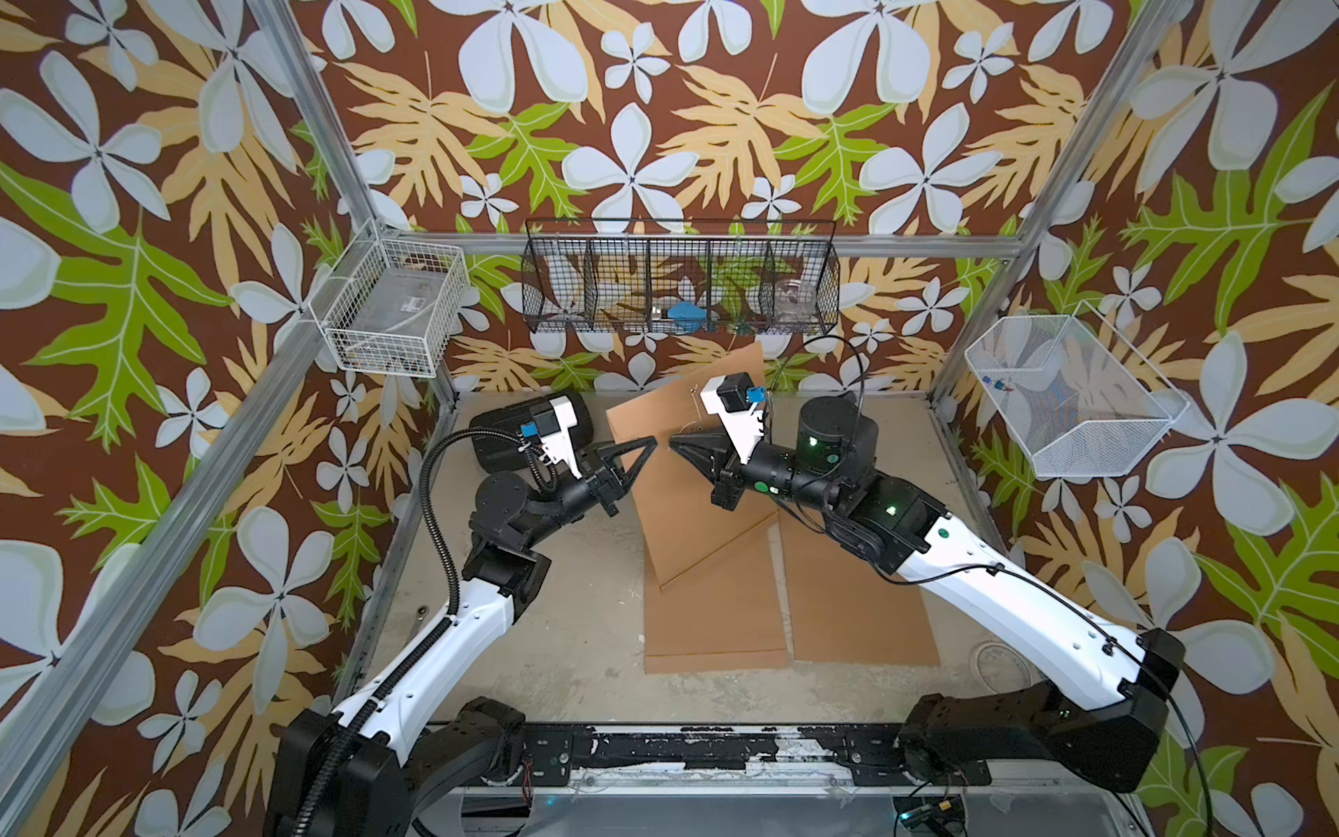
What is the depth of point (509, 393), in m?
1.280
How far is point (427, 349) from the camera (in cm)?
78.7
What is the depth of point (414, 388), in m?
1.132
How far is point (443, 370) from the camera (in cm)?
120.0
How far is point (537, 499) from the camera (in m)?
0.574
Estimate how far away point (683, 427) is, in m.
0.669
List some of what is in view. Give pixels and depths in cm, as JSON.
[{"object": "blue object in basket", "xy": [687, 316], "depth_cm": 95.8}, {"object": "black wire basket", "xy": [655, 277], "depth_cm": 99.1}, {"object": "white wire basket", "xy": [409, 298], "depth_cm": 88.5}]
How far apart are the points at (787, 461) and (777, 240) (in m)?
0.554
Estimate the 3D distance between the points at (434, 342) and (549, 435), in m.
0.370
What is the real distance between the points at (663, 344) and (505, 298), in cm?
35.0
